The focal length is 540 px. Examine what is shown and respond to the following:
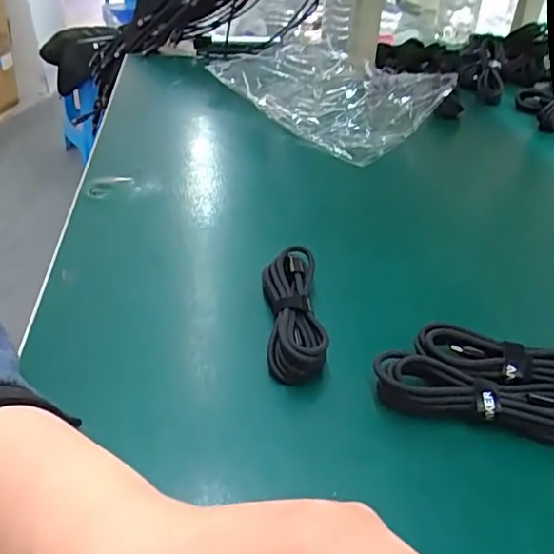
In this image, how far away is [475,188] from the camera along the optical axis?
72.9cm

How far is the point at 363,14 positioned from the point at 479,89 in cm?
18.8

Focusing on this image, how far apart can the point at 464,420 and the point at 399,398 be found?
0.036 meters

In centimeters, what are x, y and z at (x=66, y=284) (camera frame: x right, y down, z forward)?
(-14.9, 0.5, 37.8)

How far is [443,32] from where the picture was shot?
987 mm

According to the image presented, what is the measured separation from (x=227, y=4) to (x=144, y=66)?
0.671 feet

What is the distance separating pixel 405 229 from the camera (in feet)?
1.866

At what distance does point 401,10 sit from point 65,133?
148.8cm

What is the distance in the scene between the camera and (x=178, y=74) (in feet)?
2.540

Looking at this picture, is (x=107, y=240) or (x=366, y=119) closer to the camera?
(x=107, y=240)

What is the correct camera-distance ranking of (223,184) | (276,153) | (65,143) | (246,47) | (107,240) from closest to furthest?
(107,240) → (223,184) → (276,153) → (246,47) → (65,143)

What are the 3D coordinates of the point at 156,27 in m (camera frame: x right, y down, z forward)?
(-0.188, -0.389, 0.836)

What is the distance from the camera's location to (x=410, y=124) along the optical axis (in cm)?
61.0

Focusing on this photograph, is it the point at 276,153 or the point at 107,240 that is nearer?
the point at 107,240

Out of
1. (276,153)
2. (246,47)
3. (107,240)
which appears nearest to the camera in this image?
(107,240)

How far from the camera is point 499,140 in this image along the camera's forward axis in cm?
72.8

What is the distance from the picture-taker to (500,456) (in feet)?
0.906

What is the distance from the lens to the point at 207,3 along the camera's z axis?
872 mm

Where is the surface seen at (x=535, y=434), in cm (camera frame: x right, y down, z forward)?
(13.8, 8.4, 28.6)

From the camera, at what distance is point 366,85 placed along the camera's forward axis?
0.668 meters

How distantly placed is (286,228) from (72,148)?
198.1 cm

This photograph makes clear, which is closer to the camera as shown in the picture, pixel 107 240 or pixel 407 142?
pixel 107 240

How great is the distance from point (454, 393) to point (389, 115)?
41.8 cm
